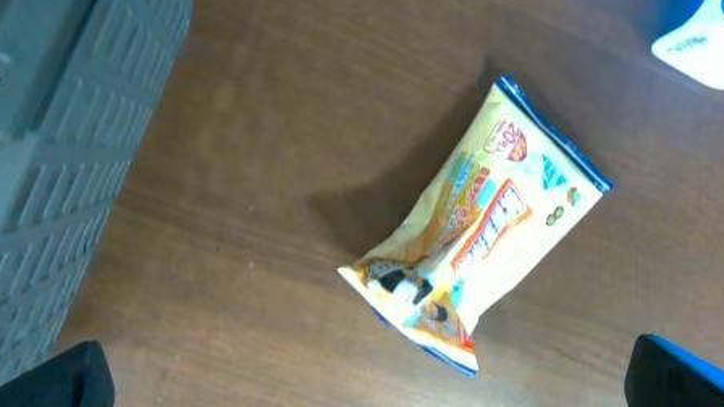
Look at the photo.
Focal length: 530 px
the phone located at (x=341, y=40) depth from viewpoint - Not in this picture.
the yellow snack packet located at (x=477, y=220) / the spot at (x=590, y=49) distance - 7.5 inches.
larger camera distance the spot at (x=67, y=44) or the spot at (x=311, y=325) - The spot at (x=311, y=325).
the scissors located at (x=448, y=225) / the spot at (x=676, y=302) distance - No scissors visible.
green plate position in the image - No green plate in view.
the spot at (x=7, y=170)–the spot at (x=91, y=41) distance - 2.2 inches.
